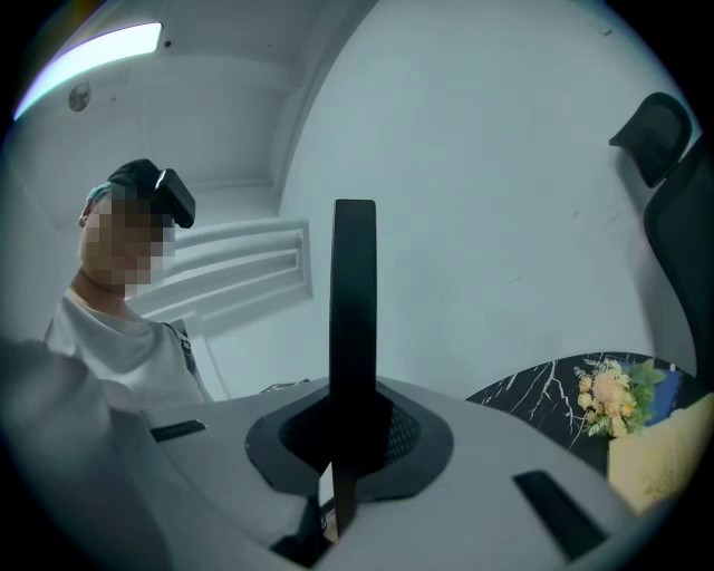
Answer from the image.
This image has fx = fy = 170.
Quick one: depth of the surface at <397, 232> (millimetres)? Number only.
699

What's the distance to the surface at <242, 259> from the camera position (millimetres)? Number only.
1199

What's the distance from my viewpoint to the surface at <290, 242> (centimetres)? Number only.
130.5

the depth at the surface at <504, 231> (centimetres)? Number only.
41.6

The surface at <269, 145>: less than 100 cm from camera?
No

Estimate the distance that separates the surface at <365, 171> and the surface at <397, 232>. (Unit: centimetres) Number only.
34.5

